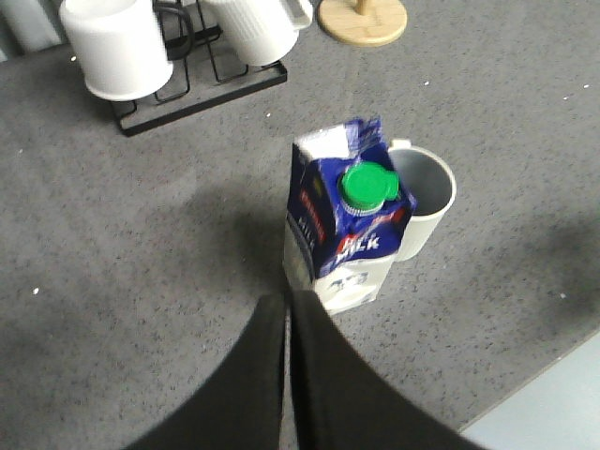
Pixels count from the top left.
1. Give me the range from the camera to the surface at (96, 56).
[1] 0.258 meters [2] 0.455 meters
[2]
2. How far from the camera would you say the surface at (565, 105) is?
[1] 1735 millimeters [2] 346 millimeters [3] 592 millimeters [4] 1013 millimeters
[3]
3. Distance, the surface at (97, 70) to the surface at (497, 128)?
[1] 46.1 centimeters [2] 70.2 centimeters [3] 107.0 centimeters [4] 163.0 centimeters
[1]
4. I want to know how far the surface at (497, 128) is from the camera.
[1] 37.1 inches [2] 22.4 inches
[2]
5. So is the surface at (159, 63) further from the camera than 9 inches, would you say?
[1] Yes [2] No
[1]
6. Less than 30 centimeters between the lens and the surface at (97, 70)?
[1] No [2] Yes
[1]
